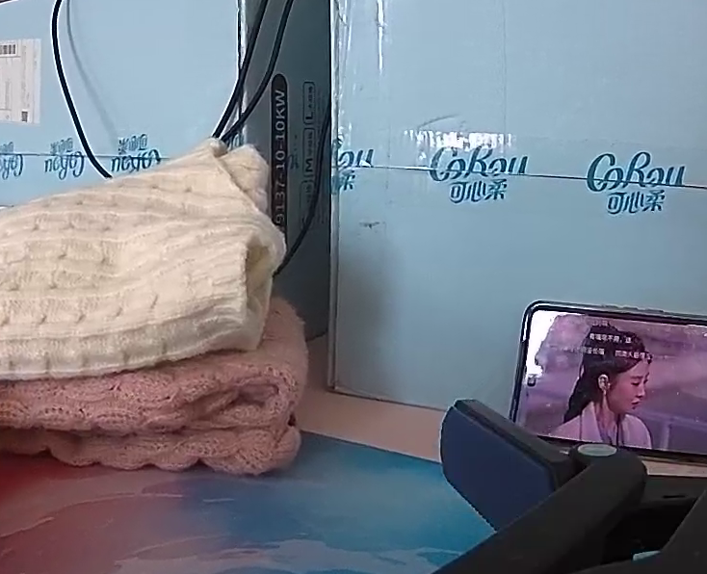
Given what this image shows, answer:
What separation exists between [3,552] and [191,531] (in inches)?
3.06

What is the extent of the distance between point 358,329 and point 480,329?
0.075 m

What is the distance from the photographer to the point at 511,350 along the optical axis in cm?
40.7

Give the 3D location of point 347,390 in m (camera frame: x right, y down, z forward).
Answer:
(-0.003, 0.065, 0.450)

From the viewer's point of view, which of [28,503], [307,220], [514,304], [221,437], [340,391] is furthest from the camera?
[307,220]

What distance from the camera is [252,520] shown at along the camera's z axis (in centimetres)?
29.5

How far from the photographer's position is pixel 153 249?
0.320 metres

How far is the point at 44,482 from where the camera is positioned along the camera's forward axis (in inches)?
12.02

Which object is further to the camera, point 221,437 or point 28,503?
point 221,437

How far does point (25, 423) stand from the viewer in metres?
0.303

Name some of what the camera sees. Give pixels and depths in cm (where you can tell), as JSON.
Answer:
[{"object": "phone", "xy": [660, 388], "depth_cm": 36.4}, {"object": "colourful printed mat", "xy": [183, 533], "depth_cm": 27.9}, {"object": "light blue carton", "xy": [87, 94], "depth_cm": 52.2}, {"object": "cream cable-knit sweater", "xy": [58, 287]}, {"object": "pink knit sweater", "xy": [154, 403], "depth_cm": 30.2}]

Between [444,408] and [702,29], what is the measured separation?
0.263m

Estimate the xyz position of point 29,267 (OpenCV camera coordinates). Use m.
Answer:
(-0.154, -0.008, 0.319)

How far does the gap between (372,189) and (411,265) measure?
0.049m

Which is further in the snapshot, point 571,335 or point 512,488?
point 571,335

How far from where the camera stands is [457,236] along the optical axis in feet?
1.329

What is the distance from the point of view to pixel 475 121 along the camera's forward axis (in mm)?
389

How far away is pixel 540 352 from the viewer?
388 mm
